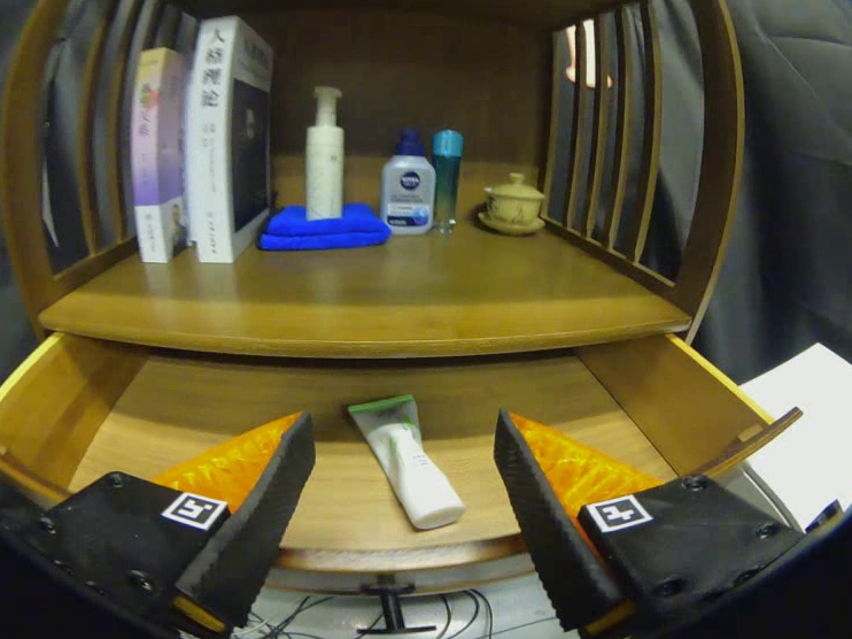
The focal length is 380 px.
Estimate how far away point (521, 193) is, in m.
0.46
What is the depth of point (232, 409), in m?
0.28
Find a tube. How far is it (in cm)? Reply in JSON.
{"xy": [384, 418], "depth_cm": 27.0}
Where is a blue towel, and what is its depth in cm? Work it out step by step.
Pixel: (353, 231)
Edges: (266, 229), (386, 224)
Apparent size = √((386 − 266)² + (229 − 224)²) = 120 px
True size ≈ 12.6 cm
Distance = focal length × true size / apparent size = 380 × 12.6 / 120 = 39.9 cm
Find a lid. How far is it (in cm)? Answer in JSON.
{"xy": [449, 139], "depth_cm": 42.5}
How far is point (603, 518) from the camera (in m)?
0.06
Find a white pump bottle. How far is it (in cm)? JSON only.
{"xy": [322, 137], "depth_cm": 39.3}
